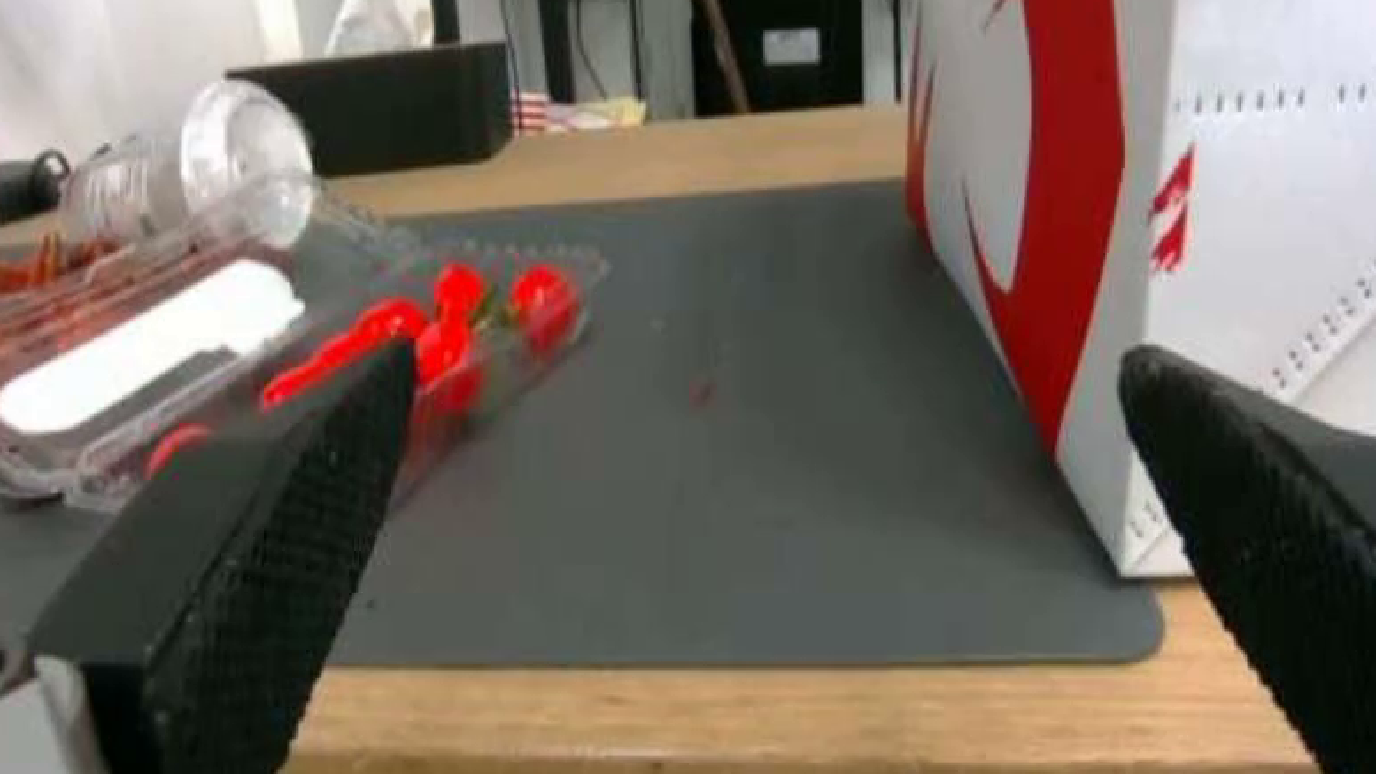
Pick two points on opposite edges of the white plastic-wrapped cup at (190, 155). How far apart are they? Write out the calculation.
True size ≈ 15.2 cm
Endpoints: (62, 206), (293, 116)
Size in pixels = √((293 - 62)² + (206 - 116)²) = 248 px
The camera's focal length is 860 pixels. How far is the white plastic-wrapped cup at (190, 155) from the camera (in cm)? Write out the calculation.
Distance = focal length × true size / size in pixels = 860 × 15.2 / 248 = 52.7 cm
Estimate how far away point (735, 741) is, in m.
0.198
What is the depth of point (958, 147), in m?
0.329
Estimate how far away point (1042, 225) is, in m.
0.253
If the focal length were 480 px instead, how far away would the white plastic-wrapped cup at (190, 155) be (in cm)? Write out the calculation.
Distance = focal length × true size / size in pixels = 480 × 15.2 / 248 = 29.4 cm
